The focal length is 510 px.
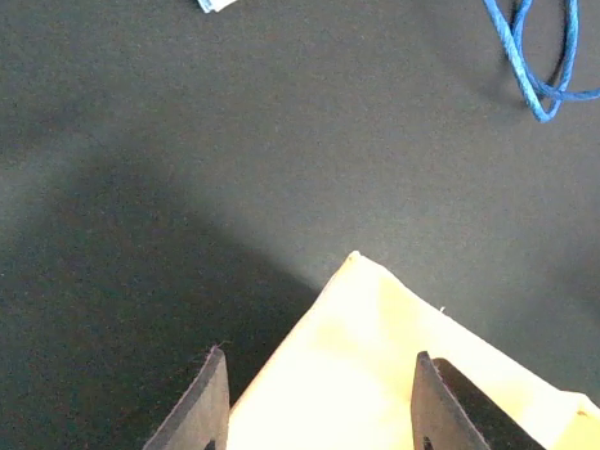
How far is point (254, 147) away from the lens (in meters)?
0.17

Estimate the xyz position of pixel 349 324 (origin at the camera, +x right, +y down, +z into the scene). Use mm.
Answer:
(12, 23, 118)

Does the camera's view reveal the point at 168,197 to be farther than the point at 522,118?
No

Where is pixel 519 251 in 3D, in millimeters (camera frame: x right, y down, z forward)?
(103, 12, 233)

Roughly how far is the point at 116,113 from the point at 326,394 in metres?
0.10

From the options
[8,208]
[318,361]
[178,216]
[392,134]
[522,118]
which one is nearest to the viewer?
[318,361]

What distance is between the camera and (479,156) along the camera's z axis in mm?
213

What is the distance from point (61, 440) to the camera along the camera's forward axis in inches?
6.25

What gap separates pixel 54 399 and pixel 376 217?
124 millimetres

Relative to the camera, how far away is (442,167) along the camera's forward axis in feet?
0.67

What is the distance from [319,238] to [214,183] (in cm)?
4.5

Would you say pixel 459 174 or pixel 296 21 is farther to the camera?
pixel 459 174

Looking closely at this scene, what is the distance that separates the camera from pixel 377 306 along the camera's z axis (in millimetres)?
119

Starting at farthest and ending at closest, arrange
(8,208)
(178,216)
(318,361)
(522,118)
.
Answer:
1. (522,118)
2. (178,216)
3. (8,208)
4. (318,361)

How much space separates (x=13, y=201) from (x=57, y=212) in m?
0.01

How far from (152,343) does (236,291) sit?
1.25 inches

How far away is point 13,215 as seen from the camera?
0.14 m

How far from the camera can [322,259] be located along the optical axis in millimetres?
188

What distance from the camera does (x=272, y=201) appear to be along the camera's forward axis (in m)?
0.17

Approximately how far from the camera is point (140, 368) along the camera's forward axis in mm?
166

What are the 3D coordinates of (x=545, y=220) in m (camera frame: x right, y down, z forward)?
(0.118, -0.002, 0.238)

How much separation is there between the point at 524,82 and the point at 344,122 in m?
0.07

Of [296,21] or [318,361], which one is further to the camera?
[296,21]
